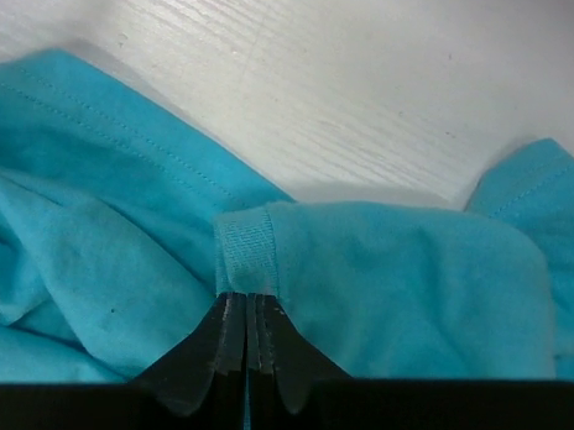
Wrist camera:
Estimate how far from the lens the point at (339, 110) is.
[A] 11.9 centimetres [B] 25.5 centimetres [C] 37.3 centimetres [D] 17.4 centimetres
D
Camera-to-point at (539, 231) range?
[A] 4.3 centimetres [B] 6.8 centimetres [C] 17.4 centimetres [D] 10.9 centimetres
C
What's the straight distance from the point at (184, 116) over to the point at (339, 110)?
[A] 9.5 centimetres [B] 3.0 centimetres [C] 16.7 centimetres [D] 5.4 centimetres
D
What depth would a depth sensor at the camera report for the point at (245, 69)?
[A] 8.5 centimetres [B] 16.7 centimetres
B
